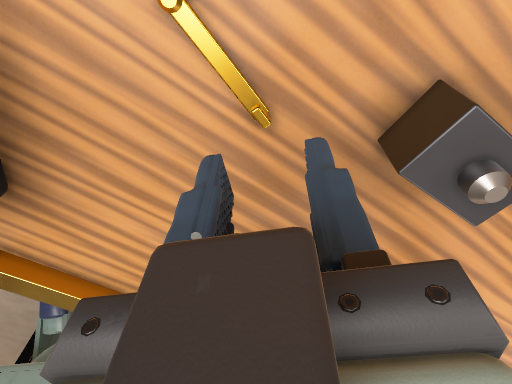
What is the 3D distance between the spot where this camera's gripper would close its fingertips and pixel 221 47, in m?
0.103

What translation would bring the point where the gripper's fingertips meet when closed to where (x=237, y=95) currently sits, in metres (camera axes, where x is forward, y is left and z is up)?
(0.067, 0.019, 0.059)

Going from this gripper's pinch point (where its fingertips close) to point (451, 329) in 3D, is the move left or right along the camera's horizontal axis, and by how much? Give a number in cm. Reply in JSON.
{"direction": "right", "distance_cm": 3.1}

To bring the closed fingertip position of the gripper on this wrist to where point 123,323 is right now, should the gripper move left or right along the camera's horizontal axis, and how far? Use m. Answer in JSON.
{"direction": "left", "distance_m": 0.037}

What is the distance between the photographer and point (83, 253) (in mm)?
342

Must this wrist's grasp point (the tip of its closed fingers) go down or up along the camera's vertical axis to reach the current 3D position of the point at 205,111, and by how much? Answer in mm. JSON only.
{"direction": "up", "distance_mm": 51}

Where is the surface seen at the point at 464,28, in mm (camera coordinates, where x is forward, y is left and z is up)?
(200, -136, 107)

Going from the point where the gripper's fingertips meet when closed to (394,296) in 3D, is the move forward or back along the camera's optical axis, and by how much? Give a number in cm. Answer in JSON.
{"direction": "back", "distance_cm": 9.3}

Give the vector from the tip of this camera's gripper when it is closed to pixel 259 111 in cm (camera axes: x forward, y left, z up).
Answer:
(6.8, 0.3, 4.8)

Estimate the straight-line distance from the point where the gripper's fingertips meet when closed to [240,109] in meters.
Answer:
0.096

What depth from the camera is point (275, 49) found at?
21.0 centimetres

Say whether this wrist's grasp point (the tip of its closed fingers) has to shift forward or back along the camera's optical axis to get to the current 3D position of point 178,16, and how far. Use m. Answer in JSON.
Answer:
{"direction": "forward", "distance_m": 0.037}

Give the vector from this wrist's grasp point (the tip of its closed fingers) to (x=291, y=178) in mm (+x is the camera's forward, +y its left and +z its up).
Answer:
(116, -26, 1)

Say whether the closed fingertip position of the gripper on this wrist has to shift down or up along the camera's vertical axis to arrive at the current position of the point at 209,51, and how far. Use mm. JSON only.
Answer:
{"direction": "up", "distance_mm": 83}

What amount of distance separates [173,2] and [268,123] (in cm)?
9.8

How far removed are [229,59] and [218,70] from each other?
0.011m

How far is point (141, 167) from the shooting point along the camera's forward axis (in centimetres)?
27.1

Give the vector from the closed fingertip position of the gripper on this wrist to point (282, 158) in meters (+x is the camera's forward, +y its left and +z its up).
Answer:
(0.104, -0.017, 0.017)

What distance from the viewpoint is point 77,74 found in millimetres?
223
